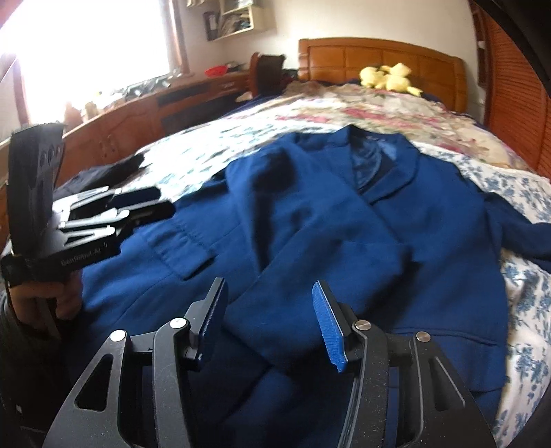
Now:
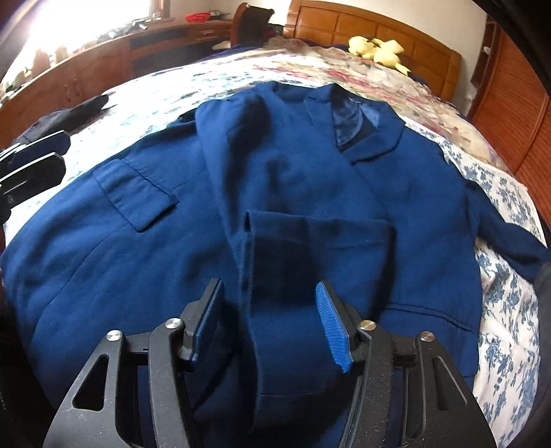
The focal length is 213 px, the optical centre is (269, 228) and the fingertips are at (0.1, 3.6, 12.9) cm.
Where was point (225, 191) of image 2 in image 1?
[255, 242]
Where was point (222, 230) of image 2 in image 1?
[255, 275]
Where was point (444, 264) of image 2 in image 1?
[463, 283]
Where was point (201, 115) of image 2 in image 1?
[231, 174]
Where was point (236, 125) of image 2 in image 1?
[262, 180]
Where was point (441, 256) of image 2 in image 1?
[459, 276]
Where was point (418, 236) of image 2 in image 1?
[437, 262]
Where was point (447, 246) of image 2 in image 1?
[467, 265]
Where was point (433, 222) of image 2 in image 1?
[450, 246]
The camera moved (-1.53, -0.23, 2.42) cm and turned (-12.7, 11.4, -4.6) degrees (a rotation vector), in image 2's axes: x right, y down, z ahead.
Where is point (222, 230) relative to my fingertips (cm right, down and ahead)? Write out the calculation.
Match in image 1: (255, 275)
Lens distortion: small
With the camera's turn undone = (255, 275) rotated by (12.7, -11.4, 4.6) degrees = (210, 225)
Shift in x = 210 - 222 = -12 px
Pixels from centre = 210 - 269 = -59 px
Depth = (focal length · move right - pixels from centre · move ahead) / shift = (213 · (-1.53) - (-59) · 2.42) / (-12) = (-325.89 - (-142.78)) / (-12) = -183.11 / (-12) = 15.3 cm
Right of the camera = (x - centre x) · depth / focal length = (222 - 269) · 15.3 / 213 = -3.4 cm
Down from the camera = (y - centre y) · depth / focal length = (230 - 228) · 15.3 / 213 = 0.1 cm
Offset = (right, down, depth) - fingertips = (-3.4, 0.1, 15.3) - (0.1, 3.6, 12.9) = (-3.5, -3.5, 2.4) cm
Between the fingers? no
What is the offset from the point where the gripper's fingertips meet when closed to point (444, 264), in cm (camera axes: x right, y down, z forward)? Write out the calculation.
Match in image 1: (463, 283)
Lens distortion: too large to triangulate
Depth by eye ≈ 14.2 cm
Right of the camera ≈ 15.8 cm
Down from the camera ≈ 3.3 cm
Offset = (right, down, depth) - fingertips = (15.8, 3.3, 14.2) - (0.1, 3.6, 12.9) = (15.7, -0.3, 1.3) cm
Between the fingers? no
